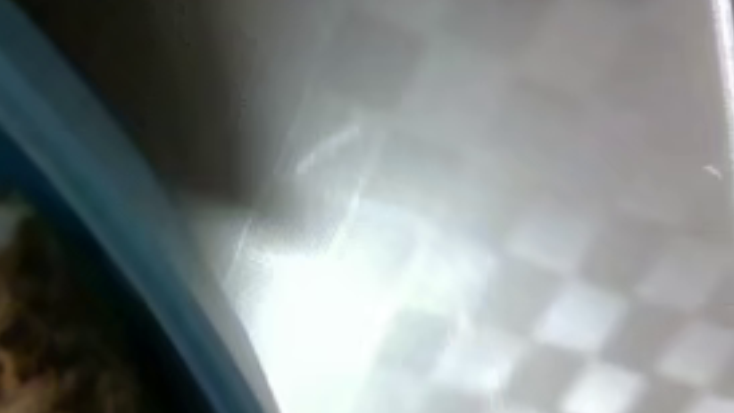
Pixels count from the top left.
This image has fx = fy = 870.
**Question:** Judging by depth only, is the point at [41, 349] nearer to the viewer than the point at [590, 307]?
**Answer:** Yes

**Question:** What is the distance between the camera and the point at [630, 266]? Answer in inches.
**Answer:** 5.3

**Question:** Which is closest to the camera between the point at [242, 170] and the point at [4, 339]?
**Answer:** point at [4, 339]

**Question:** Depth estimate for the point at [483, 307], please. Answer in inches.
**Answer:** 5.2

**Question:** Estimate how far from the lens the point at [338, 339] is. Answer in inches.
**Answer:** 5.1

